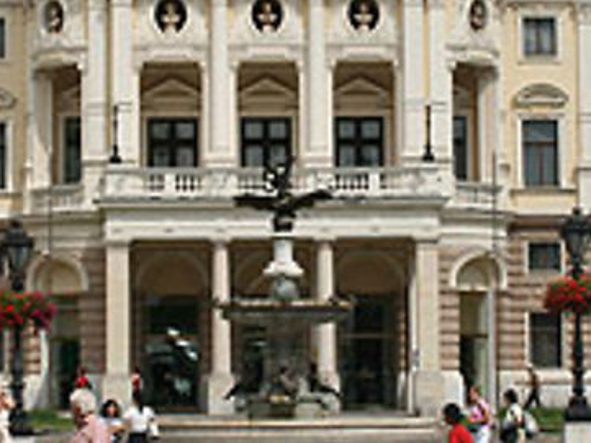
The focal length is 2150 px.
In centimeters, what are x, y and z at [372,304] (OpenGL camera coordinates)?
(260, -281, -7283)

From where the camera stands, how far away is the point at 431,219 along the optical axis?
68.2 metres

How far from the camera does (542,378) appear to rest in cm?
7349

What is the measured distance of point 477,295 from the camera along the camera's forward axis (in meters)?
73.3

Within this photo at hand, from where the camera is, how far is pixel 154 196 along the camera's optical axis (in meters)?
68.2

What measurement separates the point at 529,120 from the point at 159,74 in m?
13.0

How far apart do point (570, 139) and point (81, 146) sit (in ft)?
55.7

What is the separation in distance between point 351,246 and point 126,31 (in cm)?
1028

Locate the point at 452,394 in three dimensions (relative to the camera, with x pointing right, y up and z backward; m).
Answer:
(4.96, -5.47, -68.15)

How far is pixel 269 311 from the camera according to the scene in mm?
55641

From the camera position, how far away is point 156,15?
71776mm

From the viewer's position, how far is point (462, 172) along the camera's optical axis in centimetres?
7481

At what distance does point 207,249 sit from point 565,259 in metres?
12.5

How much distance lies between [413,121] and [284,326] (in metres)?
16.2

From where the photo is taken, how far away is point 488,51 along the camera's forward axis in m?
73.1

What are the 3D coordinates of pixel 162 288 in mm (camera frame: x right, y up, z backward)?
(-4465, -2255, -72754)

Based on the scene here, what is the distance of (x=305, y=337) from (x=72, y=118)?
59.8 feet

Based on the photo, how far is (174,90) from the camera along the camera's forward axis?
7418 centimetres
